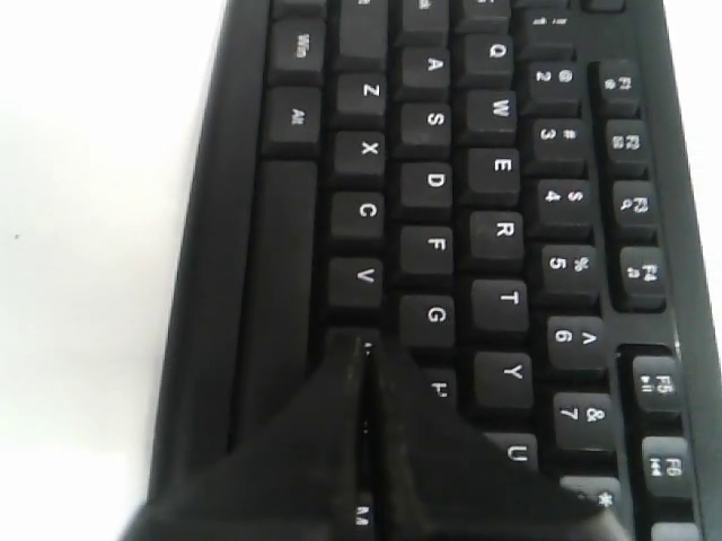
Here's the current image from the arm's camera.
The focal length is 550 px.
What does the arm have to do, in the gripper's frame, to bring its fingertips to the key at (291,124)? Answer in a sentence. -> The key at (291,124) is 21mm left, 51mm up and 63mm forward.
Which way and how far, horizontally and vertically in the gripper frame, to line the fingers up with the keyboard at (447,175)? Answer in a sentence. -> To line the gripper up with the keyboard at (447,175) in its own frame, it should move 23mm right and 38mm up.
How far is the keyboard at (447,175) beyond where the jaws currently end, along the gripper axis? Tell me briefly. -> Roughly 52mm ahead of the tips.
